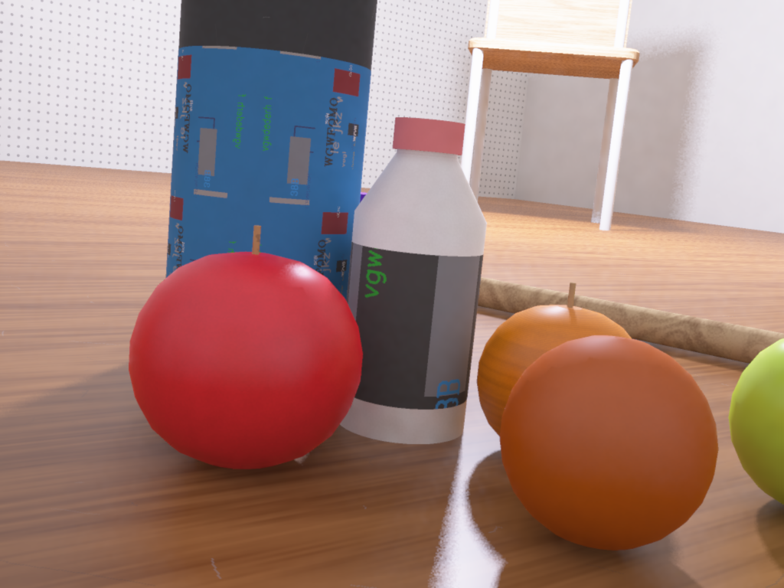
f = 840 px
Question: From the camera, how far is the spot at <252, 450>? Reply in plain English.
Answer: Roughly 27.7 centimetres from the viewpoint.

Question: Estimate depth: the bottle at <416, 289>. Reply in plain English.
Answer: Close to 33.7 centimetres.

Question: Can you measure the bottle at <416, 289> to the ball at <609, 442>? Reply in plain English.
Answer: Approximately 12.3 centimetres.

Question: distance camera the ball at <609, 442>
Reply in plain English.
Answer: Approximately 23.4 centimetres.

